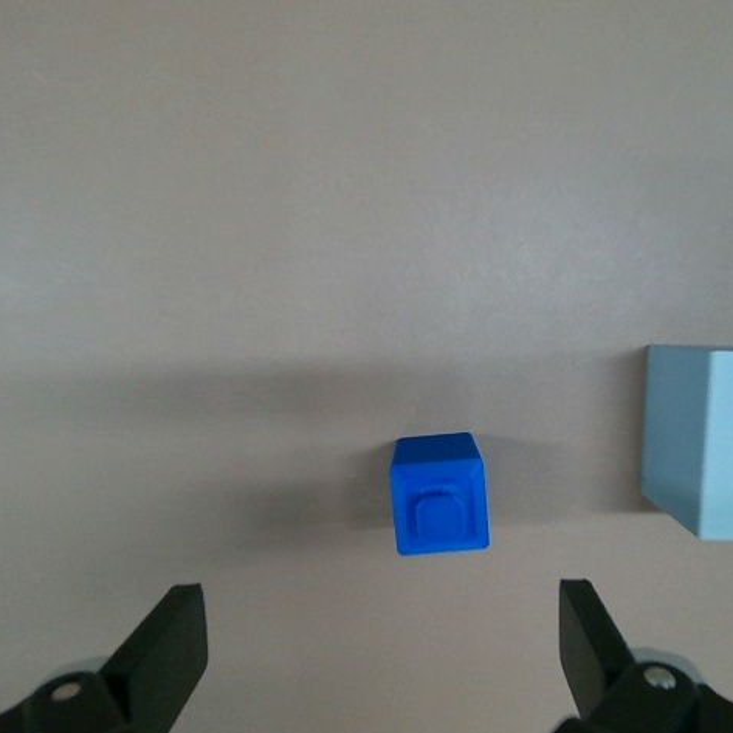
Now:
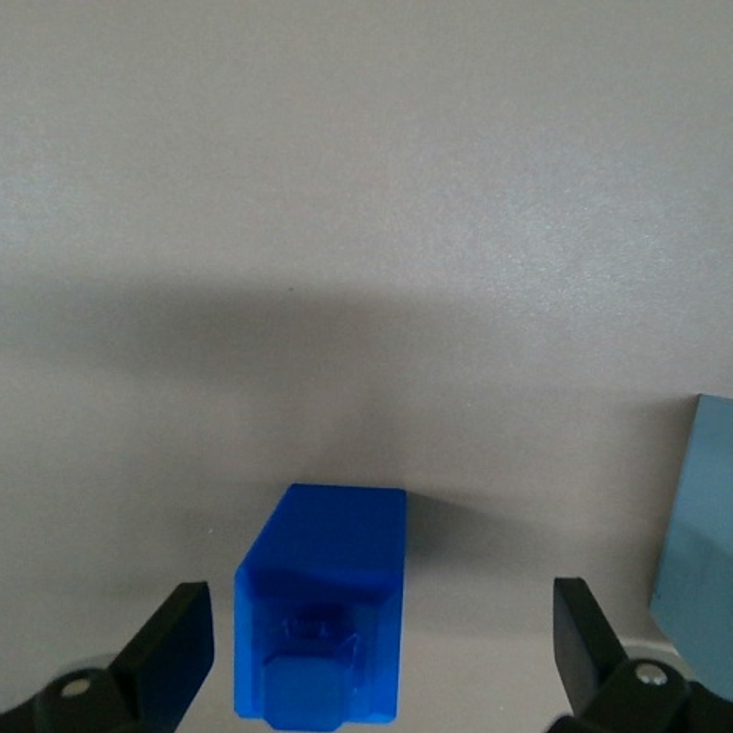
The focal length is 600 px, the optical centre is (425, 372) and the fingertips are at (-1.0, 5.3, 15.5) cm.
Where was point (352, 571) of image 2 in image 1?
[454, 460]
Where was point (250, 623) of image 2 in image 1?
[402, 493]
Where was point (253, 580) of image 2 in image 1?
[400, 470]
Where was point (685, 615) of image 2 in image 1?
[658, 482]
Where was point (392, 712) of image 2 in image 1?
[486, 542]
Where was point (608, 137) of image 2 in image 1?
[563, 194]
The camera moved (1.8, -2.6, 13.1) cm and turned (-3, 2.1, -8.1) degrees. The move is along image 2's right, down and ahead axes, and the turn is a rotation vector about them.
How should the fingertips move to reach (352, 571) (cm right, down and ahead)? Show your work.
In image 1: (454, 460)
Lens distortion: small
Without the rotation = (454, 460) rotated by (3, -2.1, 8.1) degrees = (422, 430)
Shift in y = 430 − 571 = -141 px
Pixels from centre = 430 − 372 = 58 px
Depth = (focal length × move down − pixels from centre × move ahead) ÷ shift = (600 × (-2.6) − 58 × 13.1) ÷ (-141) = (-1560 − 759.8) ÷ (-141) = -2319.8 ÷ (-141) = 16.5 cm
Right of the camera = (x − centre x) × depth ÷ focal length = (352 − 425) × 16.5 ÷ 600 = -2.0 cm
Down from the camera = (y − centre y) × depth ÷ focal length = (571 − 372) × 16.5 ÷ 600 = 5.5 cm
Offset = (right, down, depth) − fingertips = (-2.0, 5.5, 16.5) − (-1.0, 5.3, 15.5) = (-1.0, 0.2, 1.0) cm
Is that point where the fingertips would close? maybe
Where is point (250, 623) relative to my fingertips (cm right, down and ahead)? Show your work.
In image 1: (402, 493)
Lens distortion: small
Without the rotation = (402, 493) rotated by (3, -2.1, 8.1) degrees = (366, 455)
Shift in y = 455 − 623 = -168 px
Pixels from centre = 455 − 372 = 83 px
Depth = (focal length × move down − pixels from centre × move ahead) ÷ shift = (600 × (-2.6) − 83 × 13.1) ÷ (-168) = (-1560 − 1087.3) ÷ (-168) = -2647.3 ÷ (-168) = 15.8 cm
Right of the camera = (x − centre x) × depth ÷ focal length = (250 − 425) × 15.8 ÷ 600 = -4.6 cm
Down from the camera = (y − centre y) × depth ÷ focal length = (623 − 372) × 15.8 ÷ 600 = 6.6 cm
Offset = (right, down, depth) − fingertips = (-4.6, 6.6, 15.8) − (-1.0, 5.3, 15.5) = (-3.6, 1.3, 0.3) cm
Is that point where the fingertips would close? maybe
